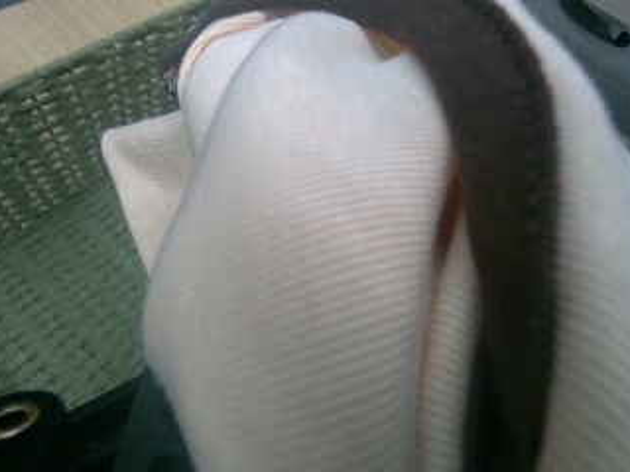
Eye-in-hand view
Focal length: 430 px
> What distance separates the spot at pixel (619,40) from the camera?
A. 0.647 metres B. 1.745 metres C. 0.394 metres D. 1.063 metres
B
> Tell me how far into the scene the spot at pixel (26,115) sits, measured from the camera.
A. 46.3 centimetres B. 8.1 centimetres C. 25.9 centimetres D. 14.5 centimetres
C
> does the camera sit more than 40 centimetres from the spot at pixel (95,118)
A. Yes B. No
B
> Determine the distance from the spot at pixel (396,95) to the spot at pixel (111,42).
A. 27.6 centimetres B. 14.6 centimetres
A
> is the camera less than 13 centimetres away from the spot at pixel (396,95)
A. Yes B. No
A
